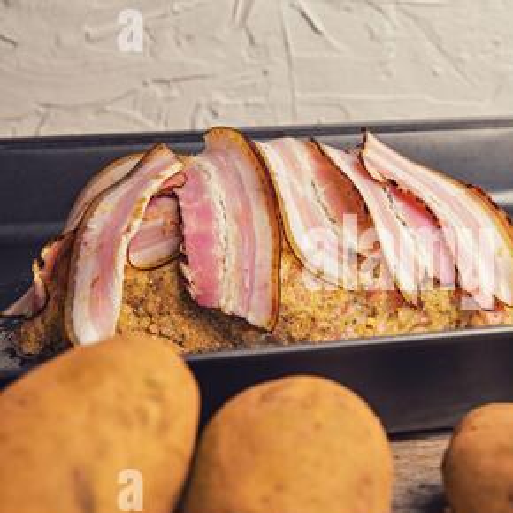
What's the camera depth reading for the spot at pixel (250, 250)?
1) 68.7 centimetres
2) 118.4 centimetres
3) 39.8 centimetres
Answer: 1) 68.7 centimetres
How far do you reckon the spot at pixel (264, 225) is from the raw bacon strip @ (230, 230)?
Answer: 1.6 centimetres
What's the range from the camera to the spot at pixel (200, 283)?
1) 37.1 centimetres
2) 68.1 centimetres
Answer: 2) 68.1 centimetres
Estimate the distance that separates the spot at pixel (306, 313) and the spot at pixel (250, 250).
1) 3.9 centimetres
2) 7.5 centimetres
Answer: 1) 3.9 centimetres
What is the depth value of the raw bacon strip @ (230, 230)?
1) 101.9 centimetres
2) 69.4 centimetres
Answer: 2) 69.4 centimetres
